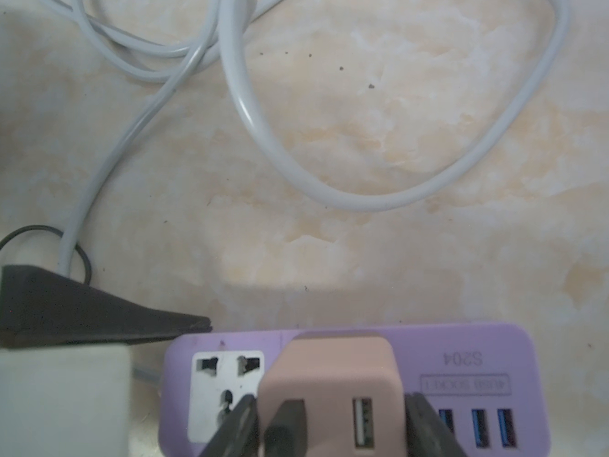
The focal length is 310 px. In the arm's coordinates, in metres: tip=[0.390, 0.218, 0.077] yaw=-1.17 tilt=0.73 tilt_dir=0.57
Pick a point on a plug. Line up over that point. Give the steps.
Plug: pixel (339, 367)
Where the gripper would land: (334, 392)
Gap right in the image ≈ 0.004 m
Gap up in the image ≈ 0.009 m
Image right, in the arm's axes = (cos(yaw), sin(yaw)) = (cos(-1.17), sin(-1.17)) = (0.390, -0.921)
Image up, in the arm's axes = (-sin(yaw), cos(yaw)) = (0.921, 0.390)
Move = gap right × image right + gap up × image up = 0.004 × (0.390, -0.921) + 0.009 × (0.921, 0.390) = (0.010, 0.000) m
New position = tip + move = (0.390, 0.218) + (0.010, 0.000) = (0.400, 0.218) m
Length of the move = √(0.010² + 0.000²) = 0.010 m
Lined up before moving (within 0.02 m)? 0.010 < 0.02, so yes
